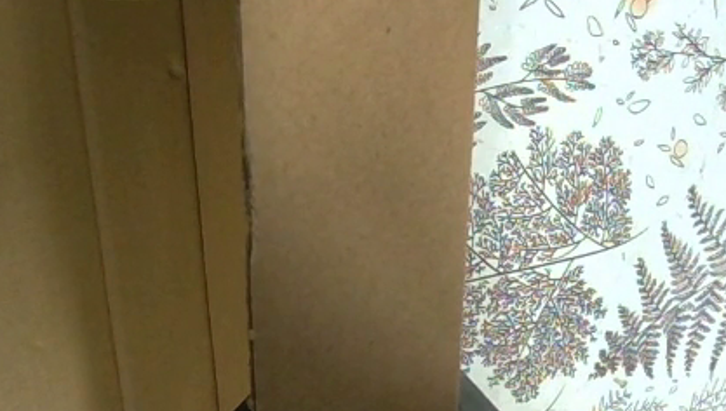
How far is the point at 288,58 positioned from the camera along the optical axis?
80 mm

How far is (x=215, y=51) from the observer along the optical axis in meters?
0.203

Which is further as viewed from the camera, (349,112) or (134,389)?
(134,389)

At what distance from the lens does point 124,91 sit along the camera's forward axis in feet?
0.657

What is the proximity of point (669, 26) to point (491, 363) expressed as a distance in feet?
0.466

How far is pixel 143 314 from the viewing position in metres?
0.214

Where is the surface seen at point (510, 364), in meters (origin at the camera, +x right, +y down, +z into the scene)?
(0.058, 0.062, 0.288)

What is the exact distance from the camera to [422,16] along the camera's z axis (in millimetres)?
84

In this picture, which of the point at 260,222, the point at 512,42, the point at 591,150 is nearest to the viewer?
the point at 260,222

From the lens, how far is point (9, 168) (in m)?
0.192

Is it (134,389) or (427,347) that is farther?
(134,389)

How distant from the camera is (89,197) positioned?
201 millimetres

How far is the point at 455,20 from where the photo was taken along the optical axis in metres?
0.086

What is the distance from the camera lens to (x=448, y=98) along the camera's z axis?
88mm

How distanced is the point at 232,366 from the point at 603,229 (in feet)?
0.513

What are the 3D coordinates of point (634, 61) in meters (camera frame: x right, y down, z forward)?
(0.100, -0.052, 0.282)

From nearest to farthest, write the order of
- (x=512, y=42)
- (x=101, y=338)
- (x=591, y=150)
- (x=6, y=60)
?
(x=6, y=60) → (x=101, y=338) → (x=512, y=42) → (x=591, y=150)

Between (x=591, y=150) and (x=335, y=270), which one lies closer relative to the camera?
(x=335, y=270)

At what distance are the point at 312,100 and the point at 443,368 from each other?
0.124ft

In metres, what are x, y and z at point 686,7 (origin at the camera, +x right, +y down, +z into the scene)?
(0.122, -0.074, 0.289)

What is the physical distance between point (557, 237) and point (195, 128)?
0.474ft

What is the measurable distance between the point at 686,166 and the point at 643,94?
4.3cm
